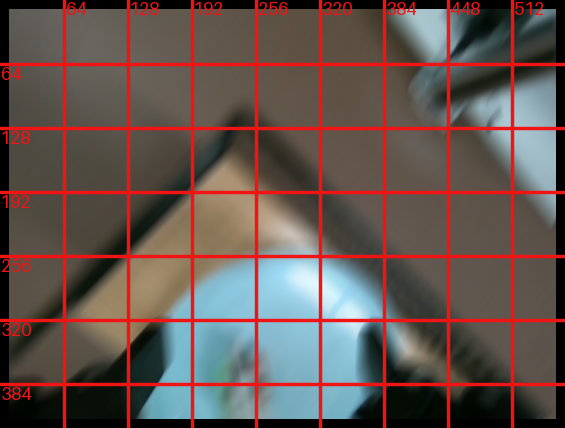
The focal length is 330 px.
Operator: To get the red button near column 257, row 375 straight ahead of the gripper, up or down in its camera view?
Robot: down
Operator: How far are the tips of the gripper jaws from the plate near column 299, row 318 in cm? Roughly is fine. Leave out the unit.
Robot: 9
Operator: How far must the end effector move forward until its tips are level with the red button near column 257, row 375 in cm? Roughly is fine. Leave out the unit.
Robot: 7
